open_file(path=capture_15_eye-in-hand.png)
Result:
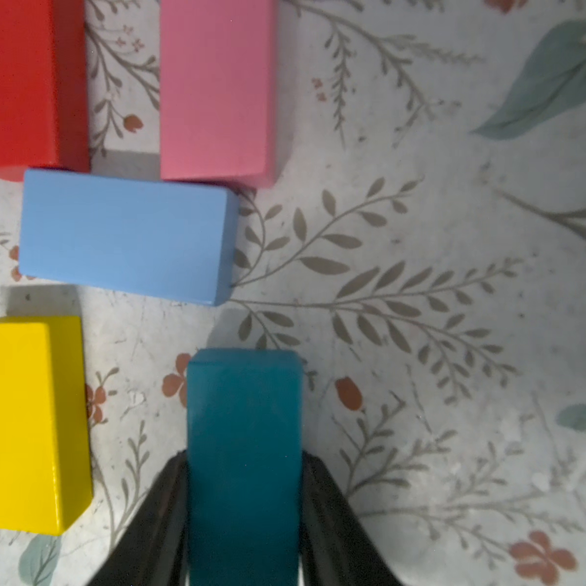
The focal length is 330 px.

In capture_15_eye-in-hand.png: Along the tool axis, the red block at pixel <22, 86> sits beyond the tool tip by 4 centimeters.
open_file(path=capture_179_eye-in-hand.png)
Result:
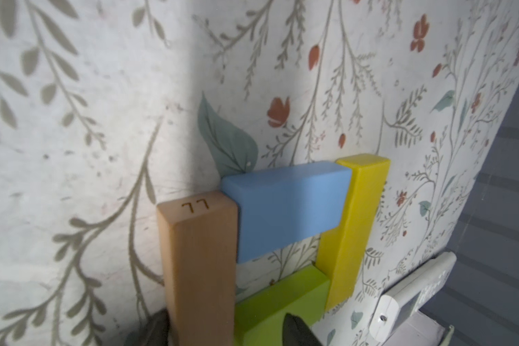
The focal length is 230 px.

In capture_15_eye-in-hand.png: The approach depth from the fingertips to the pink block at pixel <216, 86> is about 3 centimeters.
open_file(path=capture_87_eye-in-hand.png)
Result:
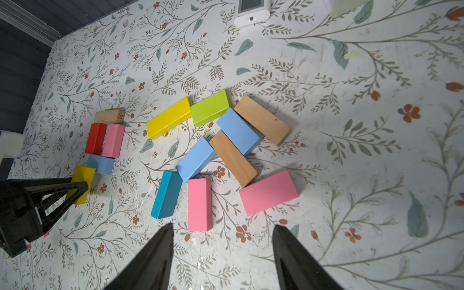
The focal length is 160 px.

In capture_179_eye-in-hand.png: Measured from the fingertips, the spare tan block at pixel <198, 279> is 3 centimeters away.
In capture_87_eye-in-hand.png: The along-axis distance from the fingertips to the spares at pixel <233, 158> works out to 12 centimeters.
